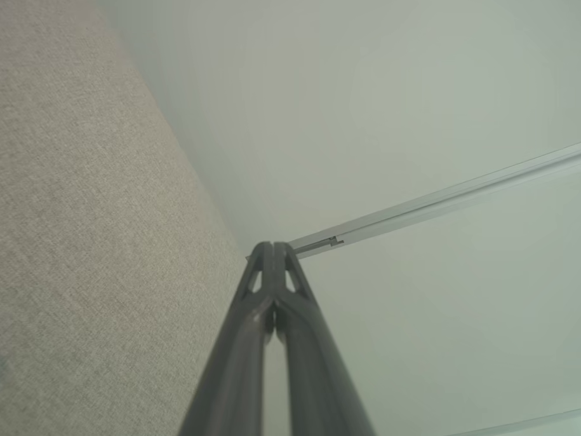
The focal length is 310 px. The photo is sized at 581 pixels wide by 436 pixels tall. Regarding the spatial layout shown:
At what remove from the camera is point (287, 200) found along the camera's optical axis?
744mm

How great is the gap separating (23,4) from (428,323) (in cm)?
104.6

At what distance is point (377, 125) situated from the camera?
66.7 cm

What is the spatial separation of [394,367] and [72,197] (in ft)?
3.51

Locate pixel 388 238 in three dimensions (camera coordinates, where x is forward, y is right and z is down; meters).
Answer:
(0.801, 0.250, 0.052)

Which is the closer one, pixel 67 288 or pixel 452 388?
pixel 67 288

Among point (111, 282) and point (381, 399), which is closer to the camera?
point (111, 282)

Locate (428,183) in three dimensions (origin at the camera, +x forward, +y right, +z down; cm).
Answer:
(72.7, 31.8, -7.9)

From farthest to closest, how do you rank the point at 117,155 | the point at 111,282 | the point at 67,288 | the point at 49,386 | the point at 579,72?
the point at 579,72, the point at 117,155, the point at 111,282, the point at 67,288, the point at 49,386

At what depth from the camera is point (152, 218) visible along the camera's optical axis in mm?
266

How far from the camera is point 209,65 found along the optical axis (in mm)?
610

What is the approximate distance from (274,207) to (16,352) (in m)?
0.63

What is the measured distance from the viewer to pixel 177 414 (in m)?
0.21

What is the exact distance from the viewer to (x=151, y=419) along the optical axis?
0.612ft

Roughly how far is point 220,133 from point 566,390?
139.0 cm

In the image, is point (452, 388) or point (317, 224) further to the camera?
point (452, 388)

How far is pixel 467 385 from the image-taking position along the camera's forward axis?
104.0cm

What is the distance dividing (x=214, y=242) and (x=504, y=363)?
1091mm

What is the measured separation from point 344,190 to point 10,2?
626 mm

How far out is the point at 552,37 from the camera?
23.28 inches

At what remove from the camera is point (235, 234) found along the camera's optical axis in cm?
78.2

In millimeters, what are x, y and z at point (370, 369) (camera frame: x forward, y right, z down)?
(1009, 264, 499)

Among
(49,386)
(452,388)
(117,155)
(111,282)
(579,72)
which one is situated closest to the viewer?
(49,386)
